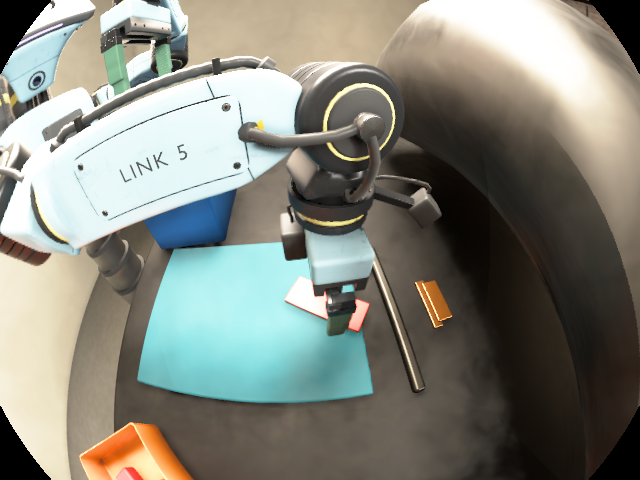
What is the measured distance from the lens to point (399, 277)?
0.360m

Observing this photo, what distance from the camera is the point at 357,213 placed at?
0.151 m

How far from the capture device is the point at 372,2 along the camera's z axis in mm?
1379

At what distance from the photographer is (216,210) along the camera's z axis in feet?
1.223

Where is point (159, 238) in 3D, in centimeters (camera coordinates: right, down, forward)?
(-34.2, -0.3, 37.4)

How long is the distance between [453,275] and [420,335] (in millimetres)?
148

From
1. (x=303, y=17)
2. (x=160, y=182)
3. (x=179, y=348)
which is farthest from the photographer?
(x=303, y=17)

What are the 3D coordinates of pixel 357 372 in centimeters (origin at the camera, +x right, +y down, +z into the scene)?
(4.9, 17.4, 24.6)

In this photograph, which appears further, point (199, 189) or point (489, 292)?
point (489, 292)

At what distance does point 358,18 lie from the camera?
1.554 metres

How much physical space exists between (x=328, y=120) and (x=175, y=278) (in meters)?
0.392

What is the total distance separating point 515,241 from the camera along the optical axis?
1.379ft

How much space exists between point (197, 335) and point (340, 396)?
0.224m

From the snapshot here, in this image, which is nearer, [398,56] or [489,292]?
[398,56]

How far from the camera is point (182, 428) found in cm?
17.4

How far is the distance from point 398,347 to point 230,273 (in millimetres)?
297

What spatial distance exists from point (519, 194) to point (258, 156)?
19.5cm

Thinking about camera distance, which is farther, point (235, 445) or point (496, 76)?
point (235, 445)

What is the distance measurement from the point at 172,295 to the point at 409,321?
40.3 centimetres

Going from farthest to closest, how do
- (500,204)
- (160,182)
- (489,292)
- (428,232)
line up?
1. (428,232)
2. (489,292)
3. (500,204)
4. (160,182)

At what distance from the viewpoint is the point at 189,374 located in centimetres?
22.8

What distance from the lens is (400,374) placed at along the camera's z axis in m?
0.246

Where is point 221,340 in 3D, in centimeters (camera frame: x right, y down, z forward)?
(-14.4, 14.7, 27.1)
